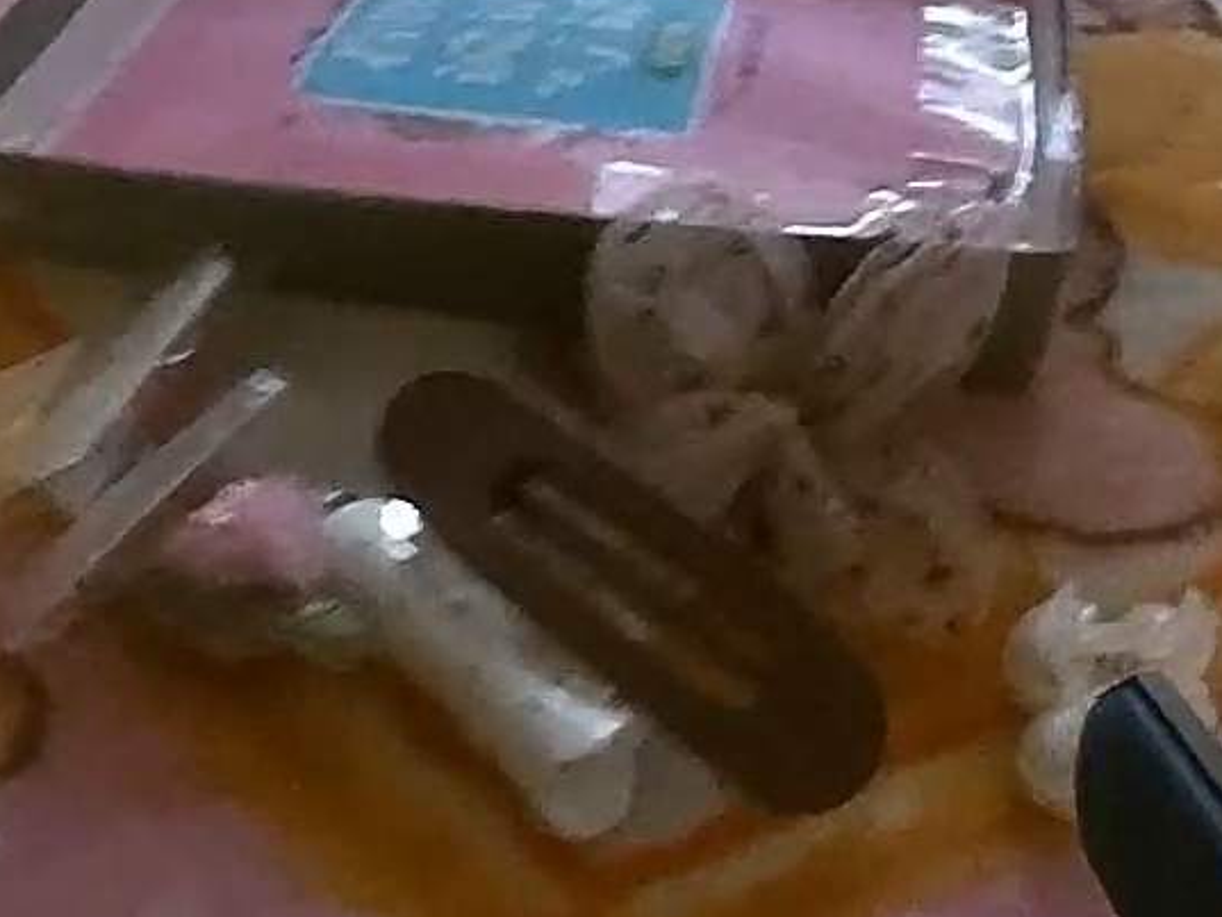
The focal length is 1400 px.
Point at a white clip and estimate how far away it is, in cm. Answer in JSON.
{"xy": [1118, 640], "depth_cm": 22.6}
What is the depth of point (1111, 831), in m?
0.102
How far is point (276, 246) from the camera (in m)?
0.337
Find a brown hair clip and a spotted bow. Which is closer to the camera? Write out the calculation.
Brown hair clip: pixel (640, 606), depth ≈ 23.2 cm
Spotted bow: pixel (754, 378), depth ≈ 27.8 cm
Depths: 23.2 < 27.8
Closer to the camera: brown hair clip
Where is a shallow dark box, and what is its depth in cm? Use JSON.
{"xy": [435, 230], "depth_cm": 31.9}
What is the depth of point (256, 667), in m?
0.263
